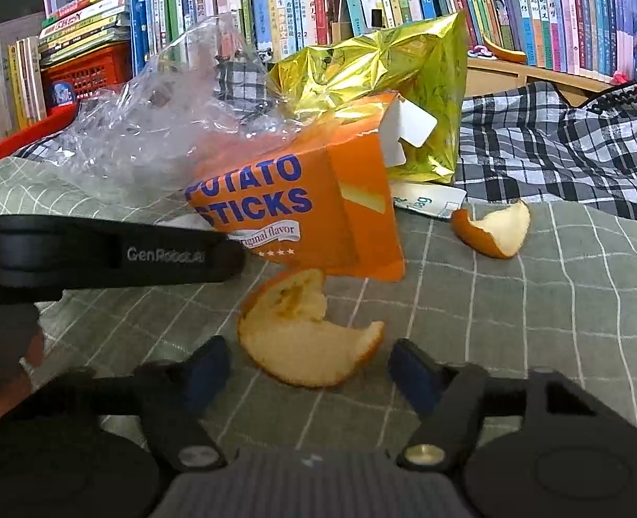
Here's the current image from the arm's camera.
Query: Can you estimate how far the surface at x=46, y=81 is from the surface at x=389, y=91?
Result: Around 0.745m
Query: The surface at x=251, y=350 closer than 0.4m to the lens?
Result: Yep
Query: Range to the surface at x=502, y=489?
Result: Around 0.045m
Query: From this vantage point, how far off is the surface at x=101, y=30?
Result: Around 0.504m
Query: Distance of the surface at x=512, y=62 relative to the surface at x=251, y=350?
Result: Around 0.480m
Query: Depth of the surface at x=174, y=473 from the viewer?
Result: Around 0.051m
